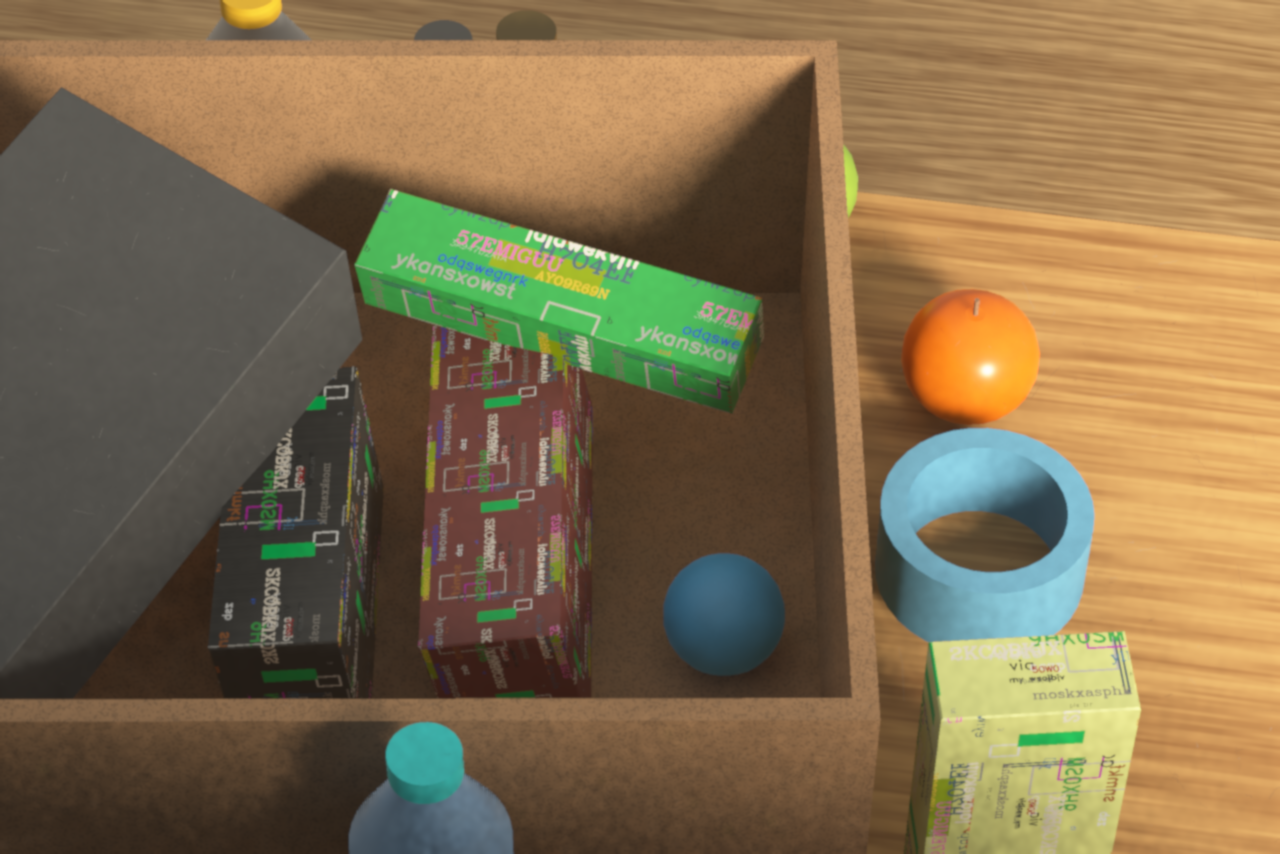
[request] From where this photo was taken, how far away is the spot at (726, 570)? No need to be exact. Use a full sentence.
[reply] From the lens, the spot at (726, 570) is about 154 centimetres away.
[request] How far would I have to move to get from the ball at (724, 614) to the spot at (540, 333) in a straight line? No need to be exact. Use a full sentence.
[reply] The segment joining the ball at (724, 614) and the spot at (540, 333) has a length of 16 centimetres.
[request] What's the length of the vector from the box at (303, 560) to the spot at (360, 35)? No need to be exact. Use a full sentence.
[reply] The Euclidean distance from the box at (303, 560) to the spot at (360, 35) measures 173 centimetres.
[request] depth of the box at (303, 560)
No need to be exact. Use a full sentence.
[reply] The box at (303, 560) appears at a camera distance of 150 centimetres.
